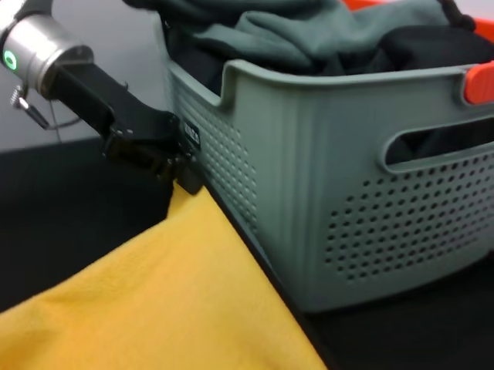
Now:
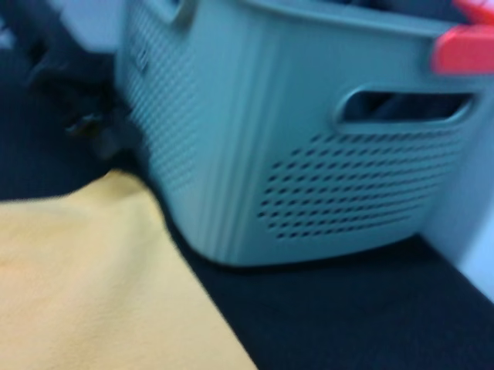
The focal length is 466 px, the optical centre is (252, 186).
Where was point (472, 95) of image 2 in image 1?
out of view
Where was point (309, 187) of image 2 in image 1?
[370, 228]
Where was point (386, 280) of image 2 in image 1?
[466, 306]
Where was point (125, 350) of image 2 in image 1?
out of view
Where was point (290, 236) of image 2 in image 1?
[361, 276]
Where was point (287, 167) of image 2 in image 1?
[345, 213]
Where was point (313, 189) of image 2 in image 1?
[375, 229]
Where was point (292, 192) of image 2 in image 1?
[355, 235]
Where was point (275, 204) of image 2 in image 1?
[340, 249]
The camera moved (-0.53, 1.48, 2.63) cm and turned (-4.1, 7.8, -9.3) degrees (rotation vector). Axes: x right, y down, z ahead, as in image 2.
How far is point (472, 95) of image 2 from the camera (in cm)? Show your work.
In image 1: out of view, so can't triangulate
Depth ≈ 34.3 cm
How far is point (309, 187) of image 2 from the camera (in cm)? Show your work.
In image 1: (370, 228)
Lens distortion: small
With the camera's turn undone = (370, 228) rotated by (4.1, -7.8, 9.3) degrees = (299, 207)
Shift in y = 207 − 187 = 20 px
Pixels from centre = 207 − 186 = 21 px
Depth = (focal length × move down − pixels from centre × move ahead) ÷ shift = (466 × 1.48 − 21 × 2.63) ÷ 20 = (689.68 − 55.23) ÷ 20 = 634.45 ÷ 20 = 31.7 cm
